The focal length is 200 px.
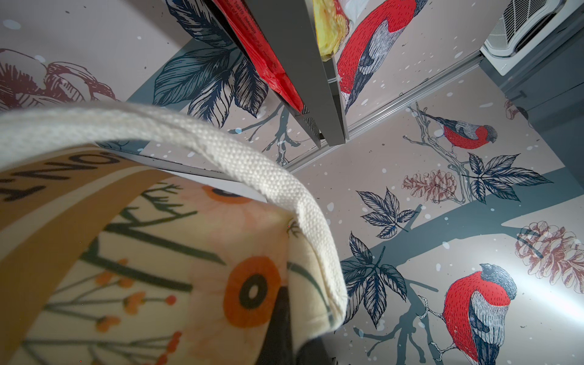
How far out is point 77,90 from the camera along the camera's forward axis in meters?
0.291

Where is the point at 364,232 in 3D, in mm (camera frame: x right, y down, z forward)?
(296, 202, 824)

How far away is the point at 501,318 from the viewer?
66.0cm

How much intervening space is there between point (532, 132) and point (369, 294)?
75.5cm

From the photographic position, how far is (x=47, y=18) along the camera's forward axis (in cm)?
21.9

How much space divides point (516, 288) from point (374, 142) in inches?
24.77

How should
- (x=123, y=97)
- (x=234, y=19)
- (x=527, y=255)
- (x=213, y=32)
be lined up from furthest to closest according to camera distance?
(x=527, y=255), (x=123, y=97), (x=213, y=32), (x=234, y=19)

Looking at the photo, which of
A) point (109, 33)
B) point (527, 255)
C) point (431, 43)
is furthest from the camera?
point (527, 255)

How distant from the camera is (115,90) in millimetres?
317

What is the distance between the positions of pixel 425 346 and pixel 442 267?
27.1 cm

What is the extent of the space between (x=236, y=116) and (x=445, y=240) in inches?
31.49

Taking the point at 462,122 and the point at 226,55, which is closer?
the point at 226,55

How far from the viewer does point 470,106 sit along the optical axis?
0.745 m

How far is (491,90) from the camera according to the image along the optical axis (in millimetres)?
726

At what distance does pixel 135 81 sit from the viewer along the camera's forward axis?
322mm

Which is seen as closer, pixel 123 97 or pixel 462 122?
pixel 123 97

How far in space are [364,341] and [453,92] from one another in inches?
37.53

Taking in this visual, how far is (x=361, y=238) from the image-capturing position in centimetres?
82.5

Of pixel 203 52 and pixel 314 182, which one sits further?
pixel 314 182

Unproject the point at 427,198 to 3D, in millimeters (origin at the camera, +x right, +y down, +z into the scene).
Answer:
(507, 71, 759)

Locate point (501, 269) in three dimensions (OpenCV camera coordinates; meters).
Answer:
(0.688, 0.280, 0.667)

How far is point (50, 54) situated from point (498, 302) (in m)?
1.172

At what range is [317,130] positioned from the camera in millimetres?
374
